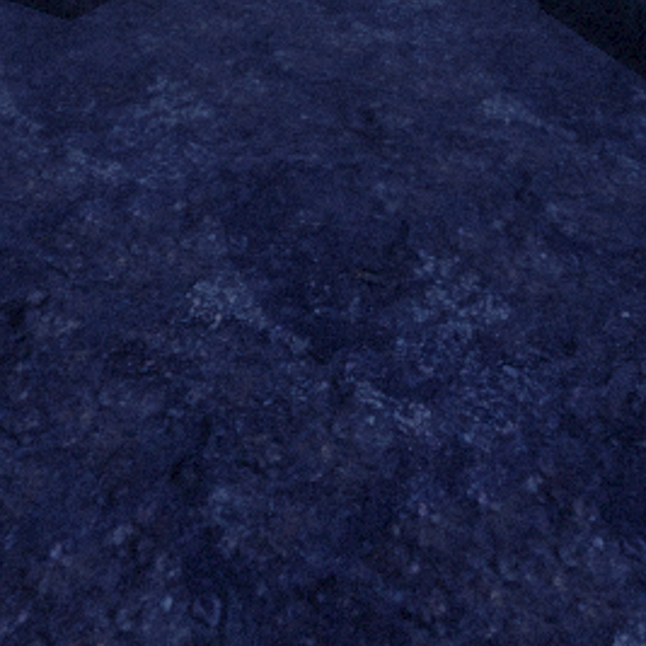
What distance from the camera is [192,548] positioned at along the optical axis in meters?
4.48

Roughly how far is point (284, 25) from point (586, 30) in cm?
333

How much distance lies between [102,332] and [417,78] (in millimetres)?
3894

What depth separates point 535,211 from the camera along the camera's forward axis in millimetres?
6064

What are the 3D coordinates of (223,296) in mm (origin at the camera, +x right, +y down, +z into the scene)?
(-658, -230, 5563)

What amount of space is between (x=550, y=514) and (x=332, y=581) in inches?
48.4

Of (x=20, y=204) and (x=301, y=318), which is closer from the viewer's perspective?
(x=301, y=318)

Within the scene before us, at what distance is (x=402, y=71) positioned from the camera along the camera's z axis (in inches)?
292

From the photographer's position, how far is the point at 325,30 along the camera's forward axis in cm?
795

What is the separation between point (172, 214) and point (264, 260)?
887mm

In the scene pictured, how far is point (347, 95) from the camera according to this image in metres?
7.15

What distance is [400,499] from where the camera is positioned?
15.1 feet

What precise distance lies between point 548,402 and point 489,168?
234 centimetres

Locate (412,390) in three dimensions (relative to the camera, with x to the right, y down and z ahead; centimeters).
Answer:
(58, 38, 503)

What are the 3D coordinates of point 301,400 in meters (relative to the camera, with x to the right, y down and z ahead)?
(-0.10, 0.42, 5.01)

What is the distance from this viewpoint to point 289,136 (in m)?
6.73

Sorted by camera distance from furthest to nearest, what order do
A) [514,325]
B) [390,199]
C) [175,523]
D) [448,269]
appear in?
[390,199] → [448,269] → [514,325] → [175,523]

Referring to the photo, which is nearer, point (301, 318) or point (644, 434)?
point (644, 434)

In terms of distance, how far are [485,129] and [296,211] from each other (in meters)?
2.02

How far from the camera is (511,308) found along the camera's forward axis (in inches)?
214

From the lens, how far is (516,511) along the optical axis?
451 cm

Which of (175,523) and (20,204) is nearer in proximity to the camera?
(175,523)

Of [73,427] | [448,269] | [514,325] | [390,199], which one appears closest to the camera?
[73,427]
